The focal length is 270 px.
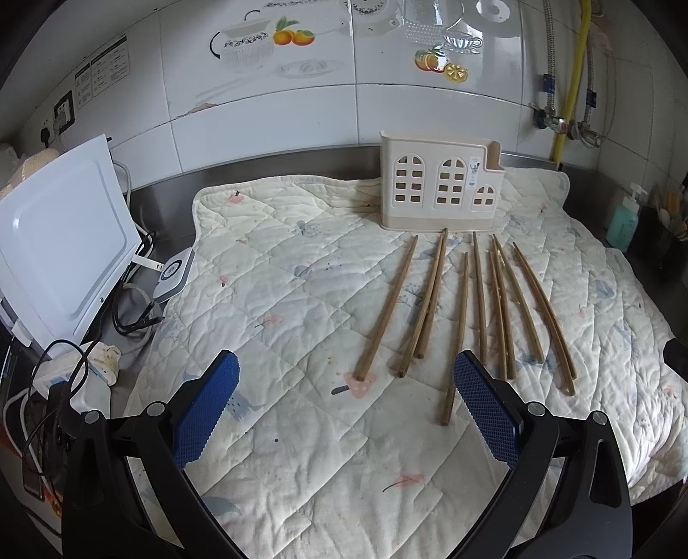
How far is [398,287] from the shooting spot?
29.2 cm

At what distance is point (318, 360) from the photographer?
0.746 feet

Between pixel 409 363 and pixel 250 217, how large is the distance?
1.151 feet

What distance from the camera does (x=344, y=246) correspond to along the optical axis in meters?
0.366

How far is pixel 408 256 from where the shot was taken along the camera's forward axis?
1.091ft

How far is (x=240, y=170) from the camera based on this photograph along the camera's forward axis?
0.396 metres

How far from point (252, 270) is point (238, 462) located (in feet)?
0.779

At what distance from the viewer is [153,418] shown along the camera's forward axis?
0.183 feet

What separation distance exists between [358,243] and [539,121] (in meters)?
0.462

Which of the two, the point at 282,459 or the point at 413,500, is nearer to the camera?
the point at 413,500

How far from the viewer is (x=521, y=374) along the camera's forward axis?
7.66 inches

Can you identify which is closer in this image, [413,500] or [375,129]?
[413,500]

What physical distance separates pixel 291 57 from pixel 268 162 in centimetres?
18.5

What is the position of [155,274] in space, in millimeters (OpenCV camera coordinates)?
(-317, -6, 358)

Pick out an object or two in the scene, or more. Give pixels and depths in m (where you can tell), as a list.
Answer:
- cream plastic utensil holder (440,189): 0.345 m
- white appliance (56,249)
- quilted cream mat (280,310): 0.277 m

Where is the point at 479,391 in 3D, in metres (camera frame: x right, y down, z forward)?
(0.049, 0.041, 0.082)

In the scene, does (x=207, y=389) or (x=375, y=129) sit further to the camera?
(x=375, y=129)

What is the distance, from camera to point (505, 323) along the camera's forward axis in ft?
0.782
